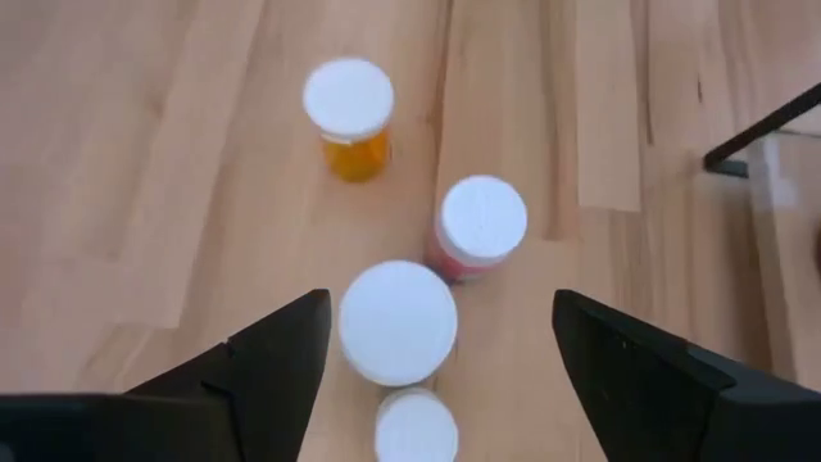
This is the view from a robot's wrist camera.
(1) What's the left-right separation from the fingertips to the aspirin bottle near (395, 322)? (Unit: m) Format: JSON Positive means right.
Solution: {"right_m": -0.015}
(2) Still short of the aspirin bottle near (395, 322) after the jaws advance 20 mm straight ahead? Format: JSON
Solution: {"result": true}
